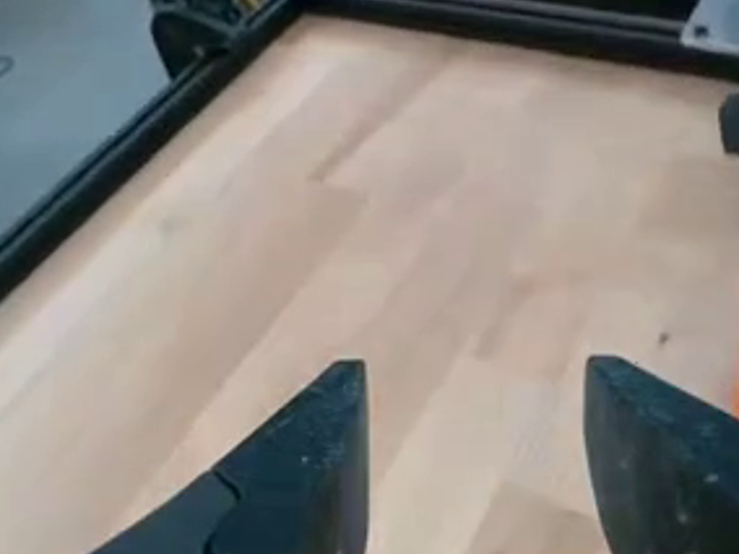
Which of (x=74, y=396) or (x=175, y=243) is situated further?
(x=175, y=243)

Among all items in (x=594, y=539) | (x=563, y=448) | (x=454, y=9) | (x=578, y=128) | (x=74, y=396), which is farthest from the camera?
(x=454, y=9)

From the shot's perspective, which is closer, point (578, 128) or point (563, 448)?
point (563, 448)

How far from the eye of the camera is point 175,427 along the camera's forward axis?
394mm

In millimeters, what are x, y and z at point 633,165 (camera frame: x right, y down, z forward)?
(142, -60, 447)

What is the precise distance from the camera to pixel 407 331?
40.3 cm

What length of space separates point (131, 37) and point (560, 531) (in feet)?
7.764

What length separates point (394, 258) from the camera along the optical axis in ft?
1.439

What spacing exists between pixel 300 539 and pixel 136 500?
331 millimetres

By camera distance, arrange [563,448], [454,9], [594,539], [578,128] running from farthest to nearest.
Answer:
[454,9] → [578,128] → [563,448] → [594,539]

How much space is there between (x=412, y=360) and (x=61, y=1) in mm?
2652

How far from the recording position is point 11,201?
1994mm

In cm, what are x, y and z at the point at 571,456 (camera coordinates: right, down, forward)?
(8.2, 7.3, 34.4)

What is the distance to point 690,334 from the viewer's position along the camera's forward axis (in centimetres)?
37.0

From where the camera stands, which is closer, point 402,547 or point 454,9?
point 402,547

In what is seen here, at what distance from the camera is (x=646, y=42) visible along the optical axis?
491 millimetres

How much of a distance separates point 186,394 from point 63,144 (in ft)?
6.144

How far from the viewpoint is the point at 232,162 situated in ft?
1.702

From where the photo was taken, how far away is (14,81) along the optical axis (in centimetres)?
237.6

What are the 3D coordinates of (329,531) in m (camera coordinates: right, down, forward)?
(-0.004, 0.023, 0.077)

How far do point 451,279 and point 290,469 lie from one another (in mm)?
349

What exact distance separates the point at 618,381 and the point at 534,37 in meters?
0.471

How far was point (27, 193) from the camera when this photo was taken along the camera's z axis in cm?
200.2
